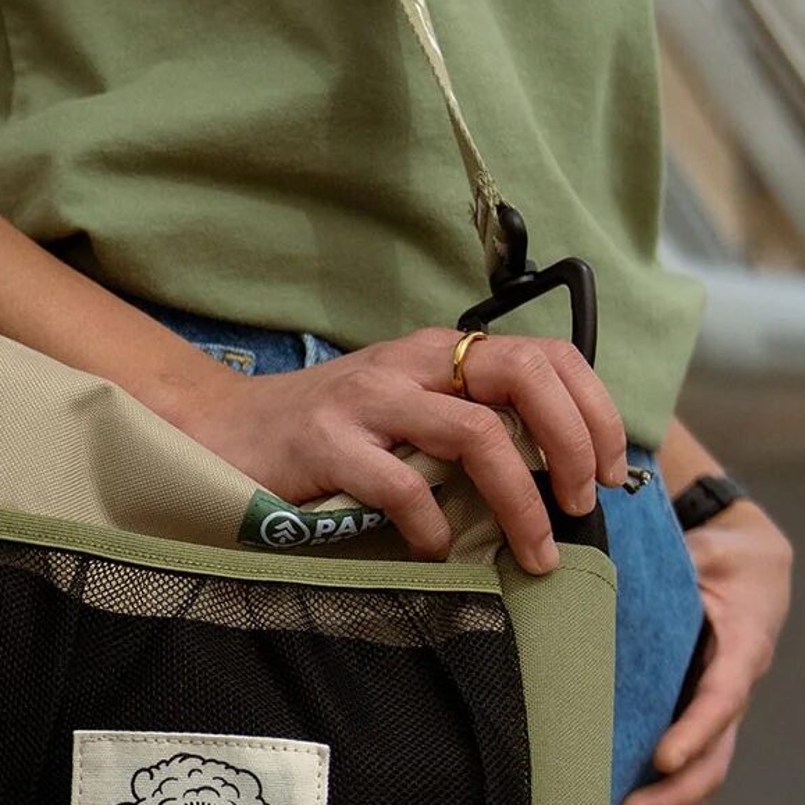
Q1. Work out how far the green tag located at (302,522) is from the camera's viewpoint. Give it in inches. A rough figure will do.
A1. 39

Q2. In terms of distance to the camera, which is greater: point (81,726) or point (744,605)?
A2. point (744,605)

Q3. How far does the camera sit from point (284,584), in inches? A rough figure will do.
A3. 38

